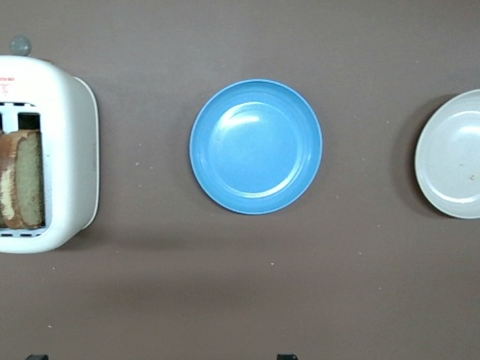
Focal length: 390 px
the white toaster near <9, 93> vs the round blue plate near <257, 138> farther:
The round blue plate
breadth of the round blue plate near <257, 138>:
20 centimeters
